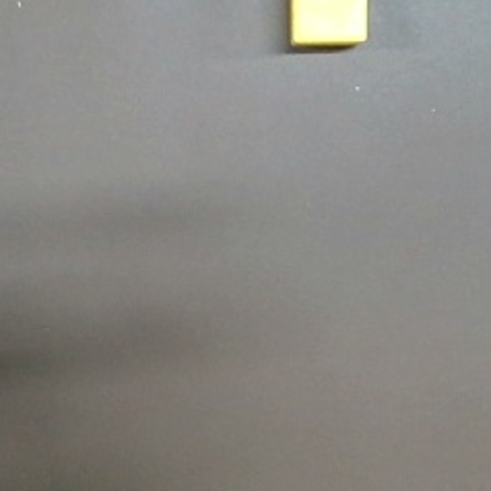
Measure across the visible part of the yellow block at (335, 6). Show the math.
Physical span ~ 5.0 cm
Edge pixels: (291, 6), (366, 6)
Span in pixels = 366 - 291 = 75 px
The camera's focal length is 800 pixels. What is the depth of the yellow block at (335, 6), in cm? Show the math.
Depth = focal length * physical span / span in pixels = 800 * 5.0 / 75 = 53.3 cm
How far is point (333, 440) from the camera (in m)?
0.65
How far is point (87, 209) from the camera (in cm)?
61.6
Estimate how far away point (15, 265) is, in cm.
62.7
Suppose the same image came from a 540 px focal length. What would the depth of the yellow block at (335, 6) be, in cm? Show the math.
Depth = focal length * physical span / span in pixels = 540 * 5.0 / 75 = 36.0 cm
